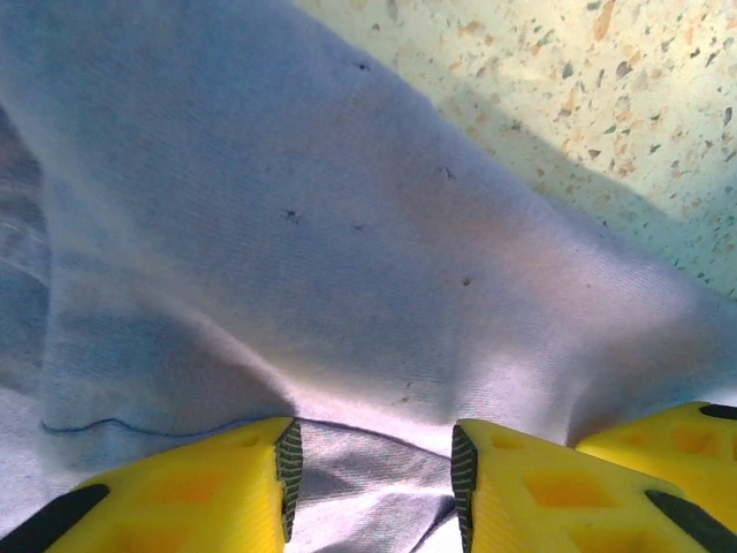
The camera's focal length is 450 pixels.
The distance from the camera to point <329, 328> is 8.2 cm.
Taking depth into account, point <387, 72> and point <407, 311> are 4.3 cm apart.
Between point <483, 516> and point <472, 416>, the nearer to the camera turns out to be point <483, 516>.
